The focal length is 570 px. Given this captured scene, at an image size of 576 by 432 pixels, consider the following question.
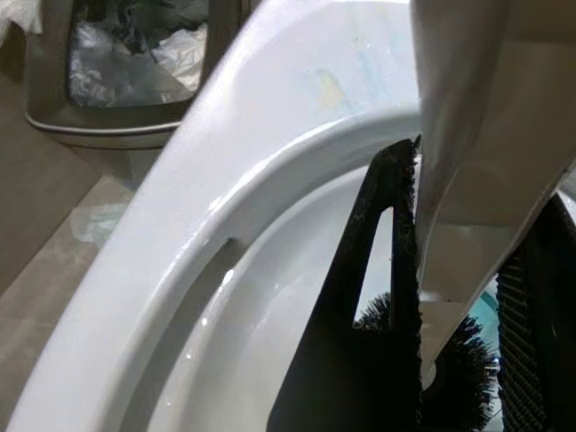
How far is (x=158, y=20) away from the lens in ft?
2.077

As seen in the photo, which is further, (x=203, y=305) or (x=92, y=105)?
(x=92, y=105)

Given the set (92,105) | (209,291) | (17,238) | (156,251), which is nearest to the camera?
(156,251)

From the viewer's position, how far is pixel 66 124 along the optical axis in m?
0.487

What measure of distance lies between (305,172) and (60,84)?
0.266 m

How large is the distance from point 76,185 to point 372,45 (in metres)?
0.550

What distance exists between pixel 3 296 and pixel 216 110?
0.566 metres

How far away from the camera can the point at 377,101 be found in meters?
0.315

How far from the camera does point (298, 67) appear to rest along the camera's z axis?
1.077 feet

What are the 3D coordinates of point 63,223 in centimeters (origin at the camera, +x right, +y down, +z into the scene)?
(-28.0, 0.8, 79.4)

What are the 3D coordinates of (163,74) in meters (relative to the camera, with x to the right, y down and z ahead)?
(-0.115, -0.135, 0.563)

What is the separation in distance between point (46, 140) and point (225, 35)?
0.308 metres

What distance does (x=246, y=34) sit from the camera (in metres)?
0.339

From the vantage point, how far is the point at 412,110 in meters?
0.313

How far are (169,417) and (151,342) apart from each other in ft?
0.207

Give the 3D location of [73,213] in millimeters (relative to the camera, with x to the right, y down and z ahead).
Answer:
(-269, -5, 795)

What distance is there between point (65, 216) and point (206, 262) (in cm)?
51.7

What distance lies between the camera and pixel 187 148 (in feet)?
1.073

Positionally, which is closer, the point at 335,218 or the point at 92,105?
the point at 335,218

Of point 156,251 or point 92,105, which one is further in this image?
point 92,105

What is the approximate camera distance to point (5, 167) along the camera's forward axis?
675mm

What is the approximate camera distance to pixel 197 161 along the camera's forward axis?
1.064ft

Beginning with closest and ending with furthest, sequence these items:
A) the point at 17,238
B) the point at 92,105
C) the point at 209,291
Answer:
the point at 209,291, the point at 92,105, the point at 17,238
